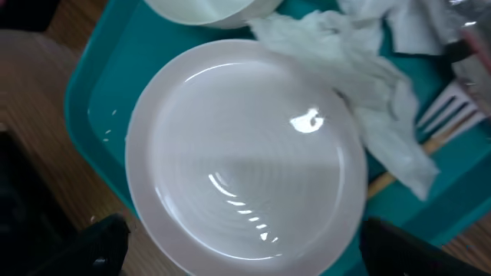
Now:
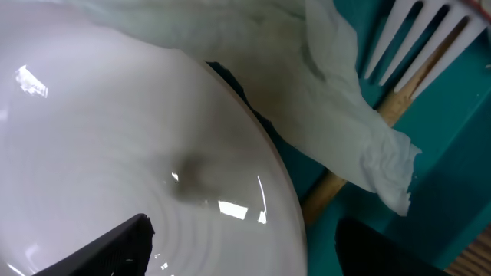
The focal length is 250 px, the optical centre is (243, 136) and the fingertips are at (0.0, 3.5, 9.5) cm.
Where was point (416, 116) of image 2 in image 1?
[442, 155]
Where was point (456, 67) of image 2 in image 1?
[470, 134]
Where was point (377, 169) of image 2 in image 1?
[412, 174]
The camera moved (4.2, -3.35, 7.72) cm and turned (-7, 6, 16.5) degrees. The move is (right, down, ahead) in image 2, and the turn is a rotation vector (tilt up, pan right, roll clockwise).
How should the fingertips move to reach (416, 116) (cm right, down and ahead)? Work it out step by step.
In image 1: (442, 155)
Lens distortion: small
With the camera's turn undone = (442, 155) rotated by (7, -6, -16.5) degrees = (398, 74)
Shift in y = 74 - 116 = -42 px
Pixels from centre = 74 - 136 = -62 px
Depth = (focal length * move down - pixels from centre * move ahead) / shift = (250 * (-3.35) - (-62) * 7.72) / (-42) = (-837.5 - (-478.64)) / (-42) = -358.86 / (-42) = 8.5 cm
Right of the camera = (x - centre x) * depth / focal length = (416 - 243) * 8.5 / 250 = 5.9 cm
Down from the camera = (y - centre y) * depth / focal length = (116 - 136) * 8.5 / 250 = -0.7 cm
Offset = (right, down, depth) - fingertips = (5.9, -0.7, 8.5) - (0.0, 3.5, 9.5) = (5.9, -4.2, -1.0) cm
Is that point where the fingertips would close? no
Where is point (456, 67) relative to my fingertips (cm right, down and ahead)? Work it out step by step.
In image 1: (470, 134)
Lens distortion: small
With the camera's turn undone = (470, 134) rotated by (7, -6, -16.5) degrees = (418, 48)
Shift in x = 418 - 456 = -38 px
Pixels from centre = 418 - 243 = 175 px
Depth = (focal length * move right - pixels from centre * move ahead) / shift = (250 * 4.2 - 175 * 7.72) / (-38) = (1050 - 1351) / (-38) = -301 / (-38) = 7.9 cm
Right of the camera = (x - centre x) * depth / focal length = (456 - 243) * 7.9 / 250 = 6.7 cm
Down from the camera = (y - centre y) * depth / focal length = (67 - 136) * 7.9 / 250 = -2.2 cm
Offset = (right, down, depth) - fingertips = (6.7, -2.2, 7.9) - (0.0, 3.5, 9.5) = (6.7, -5.7, -1.6) cm
Is that point where the fingertips would close? no
